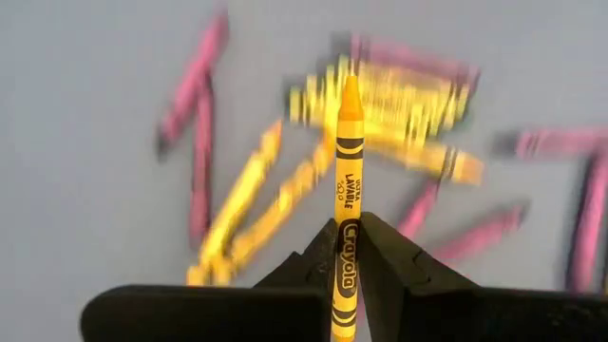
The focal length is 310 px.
<question>Please tell me the depth of the point at (x=12, y=227) as seen from the camera.</question>
<answer>about 14.4 centimetres</answer>
<question>Say the depth of the point at (x=560, y=58).</question>
<answer>about 20.7 centimetres</answer>
<question>What's the distance to the point at (x=180, y=180) from the camera position?</question>
<answer>about 15.8 centimetres</answer>
<question>What's the depth to the point at (x=478, y=130)?</question>
<answer>about 18.5 centimetres</answer>
<question>What's the distance from my viewpoint to the point at (x=275, y=106)?</question>
<answer>about 17.5 centimetres</answer>
<question>distance from camera to the point at (x=550, y=187)?</question>
<answer>about 18.0 centimetres</answer>
<question>Give an estimate of the distance between the point at (x=275, y=106) and the point at (x=12, y=227).</question>
<answer>about 14.0 centimetres</answer>
